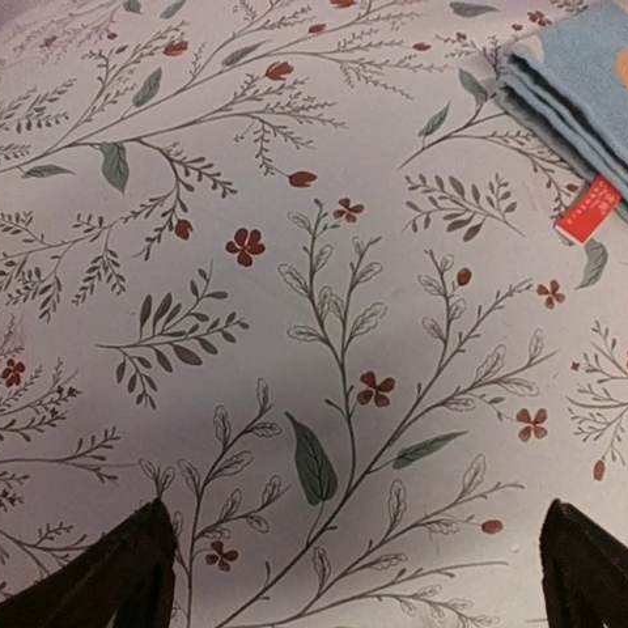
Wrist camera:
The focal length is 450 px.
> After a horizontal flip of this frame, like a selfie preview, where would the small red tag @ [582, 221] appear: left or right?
Left
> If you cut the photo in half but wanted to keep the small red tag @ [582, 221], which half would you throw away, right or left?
Left
